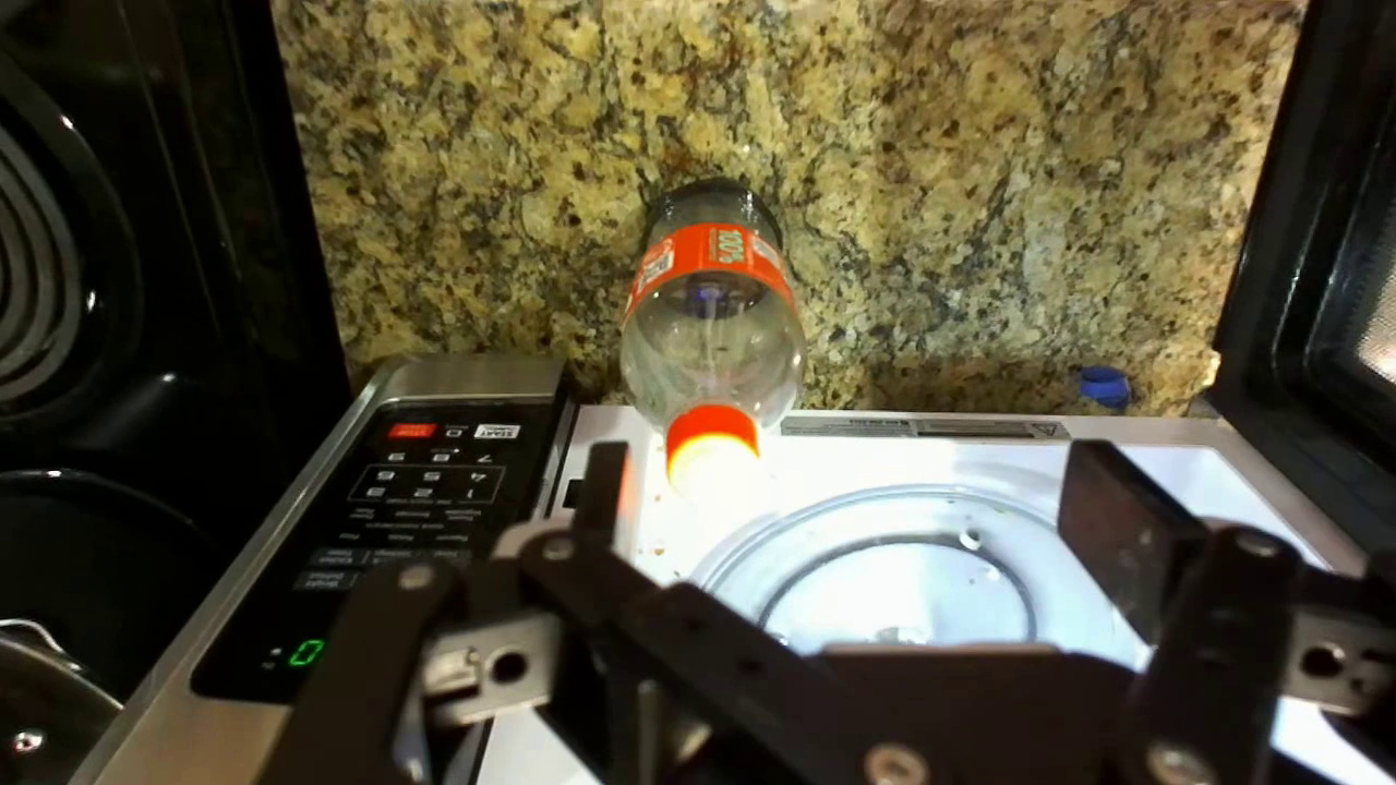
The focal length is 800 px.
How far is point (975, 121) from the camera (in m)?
0.40
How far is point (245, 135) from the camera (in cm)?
38.8
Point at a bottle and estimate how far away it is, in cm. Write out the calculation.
Position in the image: (710, 328)
Endpoints: (621, 357), (797, 316)
Size in pixels = sqrt((797 - 621)^2 + (357 - 316)^2) = 181 px
Real size ≈ 6.8 cm
Depth = focal length * real size / size in pixels = 800 * 6.8 / 181 = 30.1 cm
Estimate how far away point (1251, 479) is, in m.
0.41
